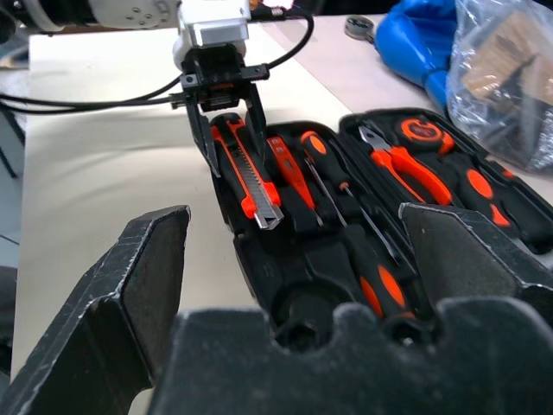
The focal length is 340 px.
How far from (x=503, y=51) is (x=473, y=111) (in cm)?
7.8

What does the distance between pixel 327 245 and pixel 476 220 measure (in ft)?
0.675

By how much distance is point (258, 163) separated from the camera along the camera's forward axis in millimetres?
286

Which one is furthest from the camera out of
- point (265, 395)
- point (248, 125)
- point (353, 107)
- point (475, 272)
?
point (353, 107)

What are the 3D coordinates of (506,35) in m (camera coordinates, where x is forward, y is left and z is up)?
(0.389, -0.271, 0.195)

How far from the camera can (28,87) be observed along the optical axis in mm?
421

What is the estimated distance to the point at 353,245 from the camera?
273 millimetres

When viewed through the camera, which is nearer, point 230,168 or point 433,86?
point 230,168

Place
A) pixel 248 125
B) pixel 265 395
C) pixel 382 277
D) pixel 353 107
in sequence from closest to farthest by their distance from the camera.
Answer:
1. pixel 265 395
2. pixel 382 277
3. pixel 248 125
4. pixel 353 107

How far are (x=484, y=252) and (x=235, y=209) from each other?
0.777 ft

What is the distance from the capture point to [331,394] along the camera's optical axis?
3.9 cm

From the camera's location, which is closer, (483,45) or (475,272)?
(475,272)

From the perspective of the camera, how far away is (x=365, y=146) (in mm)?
362

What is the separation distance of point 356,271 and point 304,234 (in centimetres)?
5.0

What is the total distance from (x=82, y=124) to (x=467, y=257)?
41.3 cm

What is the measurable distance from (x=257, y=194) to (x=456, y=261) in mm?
201

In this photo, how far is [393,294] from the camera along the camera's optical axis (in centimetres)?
24.1

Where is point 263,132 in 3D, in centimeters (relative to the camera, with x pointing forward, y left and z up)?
(29.8, 0.7, 6.3)

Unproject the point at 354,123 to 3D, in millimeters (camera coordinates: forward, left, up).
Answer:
(403, -99, 96)

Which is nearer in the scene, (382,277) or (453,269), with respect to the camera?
(453,269)

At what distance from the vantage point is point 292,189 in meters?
0.308

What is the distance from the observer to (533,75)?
0.372 metres

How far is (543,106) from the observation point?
0.369 m
